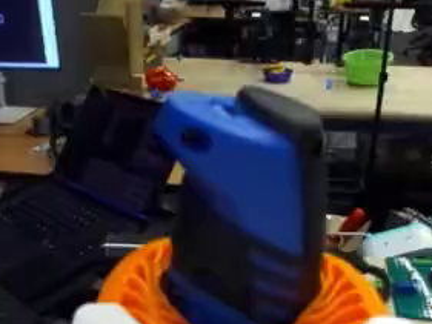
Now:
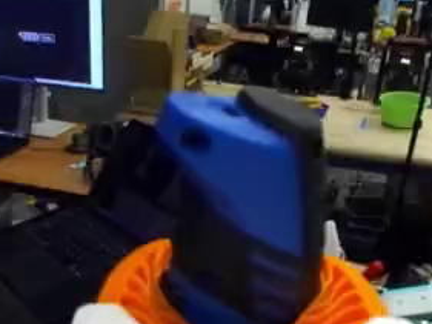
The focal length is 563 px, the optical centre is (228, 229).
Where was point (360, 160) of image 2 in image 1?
[328, 119]
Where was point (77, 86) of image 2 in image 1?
[32, 67]
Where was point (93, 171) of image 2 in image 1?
[57, 150]
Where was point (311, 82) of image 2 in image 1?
[272, 52]
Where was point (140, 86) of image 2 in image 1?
[99, 65]
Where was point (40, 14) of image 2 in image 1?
out of view
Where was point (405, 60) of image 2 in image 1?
[363, 17]
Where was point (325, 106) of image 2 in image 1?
[288, 71]
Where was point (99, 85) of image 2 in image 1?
[54, 63]
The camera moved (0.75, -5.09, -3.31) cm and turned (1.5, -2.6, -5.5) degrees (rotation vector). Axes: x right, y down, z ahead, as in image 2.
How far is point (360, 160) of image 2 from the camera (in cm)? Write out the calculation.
In image 1: (328, 119)
Lens distortion: small
Corrected for the turn = (328, 119) rotated by (-1.5, 2.6, 5.5) degrees = (364, 145)
Parallax in y = 145 - 160 = -15 px
Pixels from centre = 145 - 229 = -84 px
Depth = (focal length * move down - pixels from centre * move ahead) / parallax = (563 * (-5.09) - (-84) * (-3.31)) / (-15) = (-2865.67 - 278.04) / (-15) = -3143.71 / (-15) = 209.6 cm
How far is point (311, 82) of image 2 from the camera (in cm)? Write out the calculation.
In image 1: (272, 52)
Lens distortion: small
Corrected for the turn = (272, 52) rotated by (-1.5, 2.6, 5.5) degrees = (313, 73)
Parallax in y = 73 - 82 = -9 px, too small to triangulate
Depth by eye: about 283.8 cm
